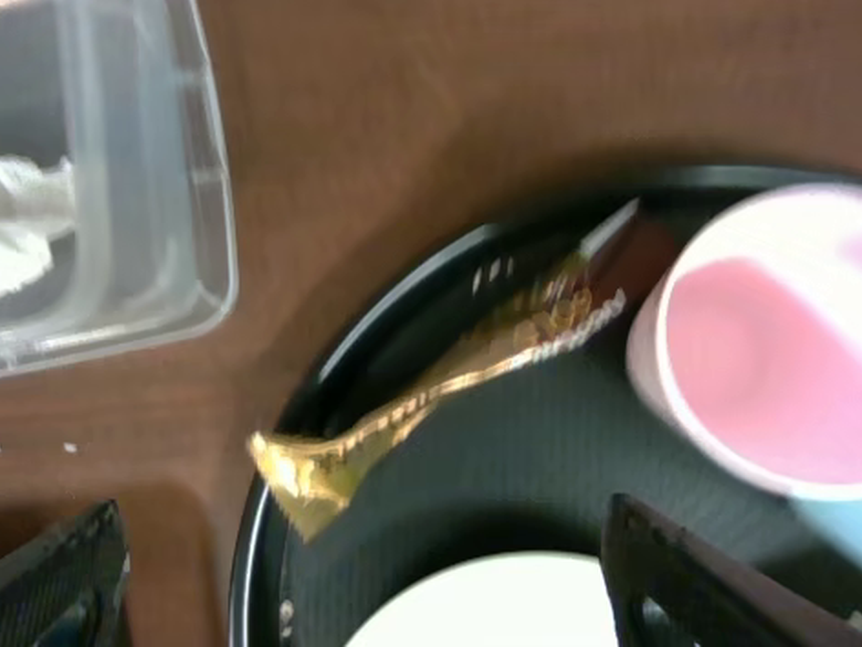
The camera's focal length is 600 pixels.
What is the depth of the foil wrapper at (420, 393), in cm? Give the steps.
Actual span ≈ 17.1 cm
Endpoints: (273, 492), (663, 232)
Span in pixels = √((663 - 273)² + (492 - 232)²) = 469 px
Distance = focal length · actual span / span in pixels = 600 · 17.1 / 469 = 21.9 cm
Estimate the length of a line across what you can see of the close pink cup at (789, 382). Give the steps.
Actual span ≈ 8.0 cm
Endpoints: (789, 187), (789, 494)
Span in pixels = 494 - 187 = 307 px
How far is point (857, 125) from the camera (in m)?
0.235
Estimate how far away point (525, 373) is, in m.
0.243
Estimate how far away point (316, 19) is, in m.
0.269
